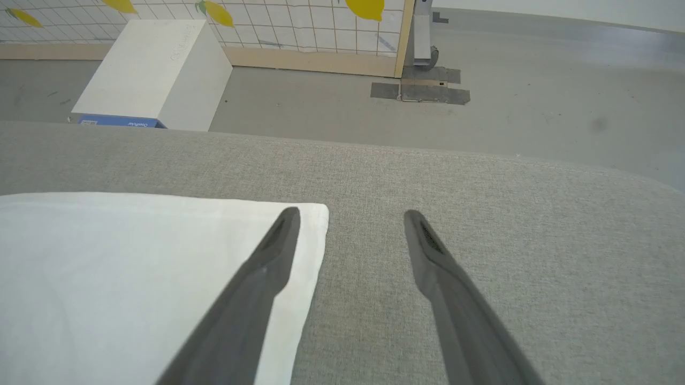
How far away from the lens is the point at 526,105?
0.65 meters

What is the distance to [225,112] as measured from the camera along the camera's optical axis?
703 millimetres

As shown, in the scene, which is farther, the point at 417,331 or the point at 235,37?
the point at 235,37

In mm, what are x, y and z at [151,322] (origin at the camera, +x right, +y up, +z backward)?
(-120, -83, -162)

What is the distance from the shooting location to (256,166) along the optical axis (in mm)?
218

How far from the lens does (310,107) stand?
26.94 inches

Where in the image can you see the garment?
(134, 267)

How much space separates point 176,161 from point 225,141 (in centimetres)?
4.3

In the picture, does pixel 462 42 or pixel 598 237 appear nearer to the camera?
pixel 598 237

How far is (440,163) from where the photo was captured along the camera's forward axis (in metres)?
0.22

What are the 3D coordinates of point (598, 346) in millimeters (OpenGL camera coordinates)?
(156, -95, -151)

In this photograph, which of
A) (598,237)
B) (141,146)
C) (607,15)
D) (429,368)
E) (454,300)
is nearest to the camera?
(454,300)

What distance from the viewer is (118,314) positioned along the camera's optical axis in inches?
6.48

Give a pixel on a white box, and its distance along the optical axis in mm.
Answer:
[155,75], 563 mm

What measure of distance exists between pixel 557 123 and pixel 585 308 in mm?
634

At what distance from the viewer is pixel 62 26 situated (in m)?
0.68

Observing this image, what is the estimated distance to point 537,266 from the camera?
0.569 ft

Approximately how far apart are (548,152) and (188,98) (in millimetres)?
835

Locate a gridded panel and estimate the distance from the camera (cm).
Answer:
[300, 27], 60.3 cm

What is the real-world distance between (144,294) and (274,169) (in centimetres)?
12.3
